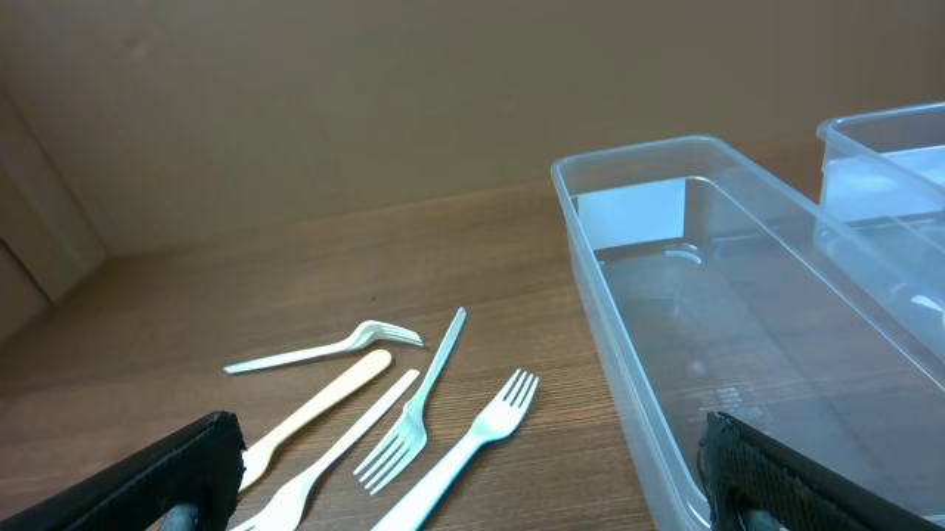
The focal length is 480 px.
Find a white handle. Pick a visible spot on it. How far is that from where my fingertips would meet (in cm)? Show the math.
Where the fingertips would meet: at (468, 436), depth ≈ 9.5 cm
White handle: at (369, 368), depth ≈ 36.5 cm
Ahead = object depth − fingertip depth = 36.5 − 9.5 = 27.0 cm
Right of the fingertips ≈ -7.8 cm
Down from the fingertips ≈ 4.3 cm
Distance = √(ahead² + right² + down²) = √(27.0² + (-7.8)² + 4.3²) = 28.4 cm
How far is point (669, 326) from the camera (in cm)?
34.8
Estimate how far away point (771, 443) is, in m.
0.077
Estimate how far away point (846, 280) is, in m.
0.266
